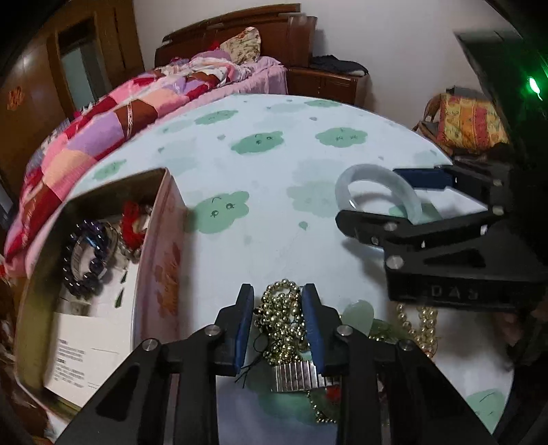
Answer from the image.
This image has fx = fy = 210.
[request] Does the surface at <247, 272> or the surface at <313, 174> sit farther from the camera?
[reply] the surface at <313, 174>
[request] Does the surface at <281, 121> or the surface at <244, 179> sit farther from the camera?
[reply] the surface at <281, 121>
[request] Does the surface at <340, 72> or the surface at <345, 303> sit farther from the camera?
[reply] the surface at <340, 72>
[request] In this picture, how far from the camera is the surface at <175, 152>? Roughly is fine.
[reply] 24 cm
